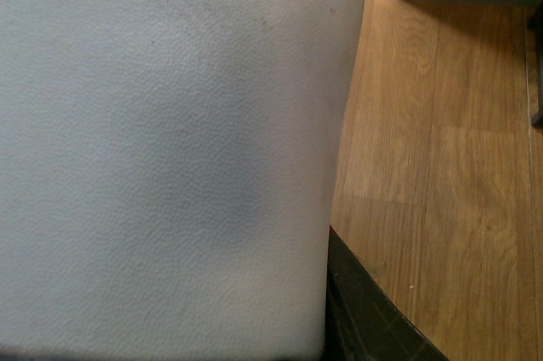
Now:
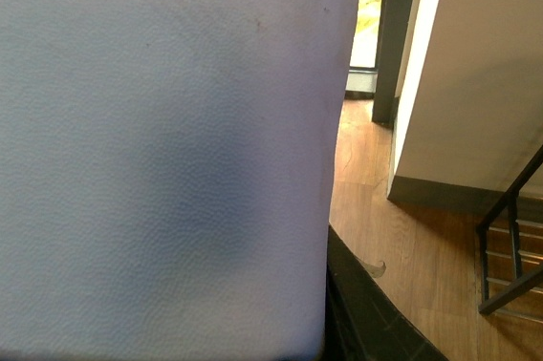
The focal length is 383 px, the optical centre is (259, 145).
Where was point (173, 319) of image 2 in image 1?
moved
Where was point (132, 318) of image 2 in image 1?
moved
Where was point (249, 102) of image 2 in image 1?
moved
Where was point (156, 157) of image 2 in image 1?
moved
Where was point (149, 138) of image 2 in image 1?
moved
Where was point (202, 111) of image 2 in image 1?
moved
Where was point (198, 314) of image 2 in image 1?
moved
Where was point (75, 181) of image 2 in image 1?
moved
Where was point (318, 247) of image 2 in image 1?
on the gripper
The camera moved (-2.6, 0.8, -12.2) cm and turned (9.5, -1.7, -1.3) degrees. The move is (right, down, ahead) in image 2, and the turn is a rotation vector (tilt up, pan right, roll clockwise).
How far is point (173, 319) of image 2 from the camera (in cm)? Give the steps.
In image 1: it moved, so can't triangulate
Estimated depth ≈ 6.0 cm
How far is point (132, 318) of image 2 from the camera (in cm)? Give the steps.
In image 1: it moved, so can't triangulate
Estimated depth ≈ 5.9 cm
